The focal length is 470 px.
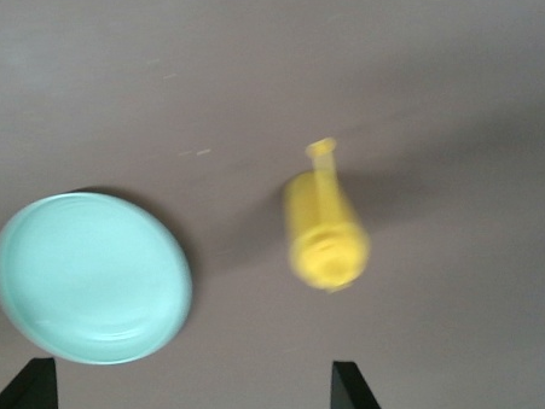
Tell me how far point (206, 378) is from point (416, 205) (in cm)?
30.2

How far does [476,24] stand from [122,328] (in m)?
0.457

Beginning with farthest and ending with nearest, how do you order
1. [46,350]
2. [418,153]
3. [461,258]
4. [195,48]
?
[46,350], [461,258], [418,153], [195,48]

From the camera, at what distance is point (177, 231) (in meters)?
0.474

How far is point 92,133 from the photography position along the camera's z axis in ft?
1.438

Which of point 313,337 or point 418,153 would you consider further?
point 313,337

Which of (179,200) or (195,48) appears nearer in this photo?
(195,48)

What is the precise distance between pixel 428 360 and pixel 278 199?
25.0 centimetres

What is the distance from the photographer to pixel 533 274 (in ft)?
1.626

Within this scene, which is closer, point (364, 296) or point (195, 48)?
point (195, 48)

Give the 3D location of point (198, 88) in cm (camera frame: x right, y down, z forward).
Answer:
(-6.8, -10.7, 42.7)

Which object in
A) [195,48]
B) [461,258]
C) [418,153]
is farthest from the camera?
[461,258]

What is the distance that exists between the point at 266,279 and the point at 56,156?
24.8cm

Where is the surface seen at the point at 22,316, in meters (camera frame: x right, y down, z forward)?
(-0.270, 0.122, 0.481)

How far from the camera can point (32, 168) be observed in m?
0.448

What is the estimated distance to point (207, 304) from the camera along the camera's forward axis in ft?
1.652

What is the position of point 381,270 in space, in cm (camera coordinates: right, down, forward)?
(11.1, 6.8, 49.2)

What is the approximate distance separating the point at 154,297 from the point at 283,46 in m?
0.285

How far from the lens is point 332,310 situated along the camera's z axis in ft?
1.667

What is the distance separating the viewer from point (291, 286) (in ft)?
1.632

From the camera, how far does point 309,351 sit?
0.525 meters

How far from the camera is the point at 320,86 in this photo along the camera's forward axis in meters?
0.429
